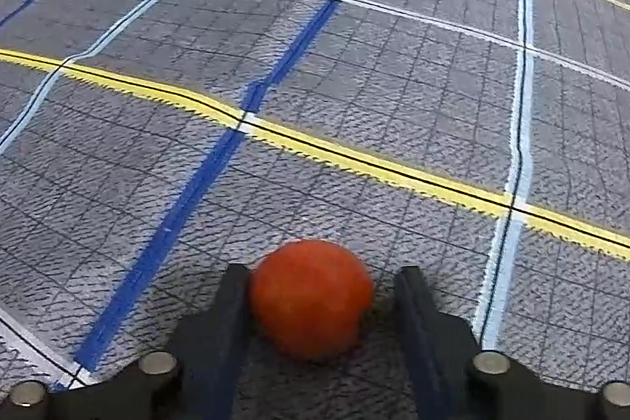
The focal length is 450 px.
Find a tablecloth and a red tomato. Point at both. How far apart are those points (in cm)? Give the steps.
Tablecloth: at (397, 78), depth ≈ 18.7 cm
Red tomato: at (312, 298), depth ≈ 10.0 cm
Offset in the image plane ≈ 7.6 cm
Depth offset = 18.7 − 10.0 = 8.7 cm
Distance = √(offset in the image plane² + depth offset²) = √(7.6² + 8.7²) = 11.6 cm
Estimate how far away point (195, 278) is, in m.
0.129
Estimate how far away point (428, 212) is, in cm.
14.4
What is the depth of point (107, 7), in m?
0.231
